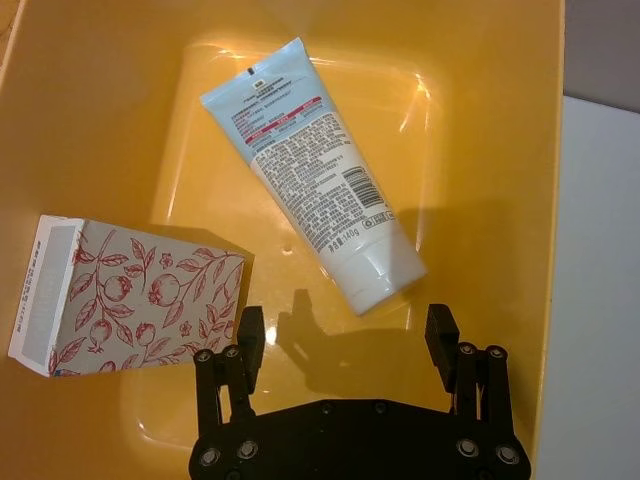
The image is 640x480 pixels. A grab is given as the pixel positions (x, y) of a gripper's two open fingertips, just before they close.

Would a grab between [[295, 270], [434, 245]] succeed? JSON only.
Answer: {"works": false, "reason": "blocked"}

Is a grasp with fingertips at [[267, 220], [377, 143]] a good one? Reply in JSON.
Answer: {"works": true}

